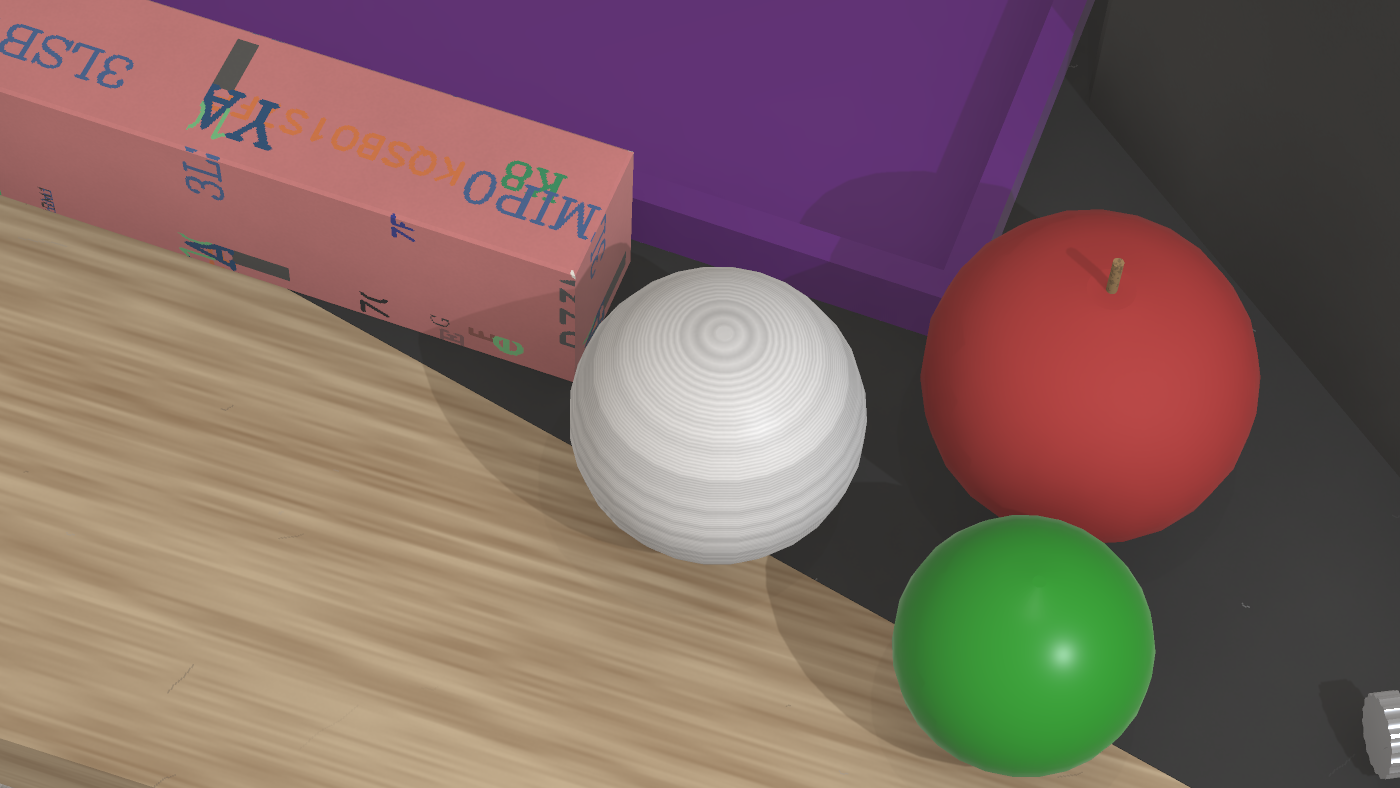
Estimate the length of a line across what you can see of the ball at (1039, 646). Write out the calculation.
True size ≈ 5.6 cm
Endpoints: (892, 646), (1154, 646)
Apparent size = 1154 - 892 = 262 px
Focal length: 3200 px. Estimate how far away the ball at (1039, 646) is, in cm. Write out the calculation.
Distance = focal length · true size / apparent size = 3200 · 5.6 / 262 = 68.4 cm
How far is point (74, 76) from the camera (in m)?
0.75
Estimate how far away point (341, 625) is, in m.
0.72
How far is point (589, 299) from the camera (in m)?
0.75
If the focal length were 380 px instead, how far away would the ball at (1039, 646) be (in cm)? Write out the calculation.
Distance = focal length · true size / apparent size = 380 · 5.6 / 262 = 8.1 cm
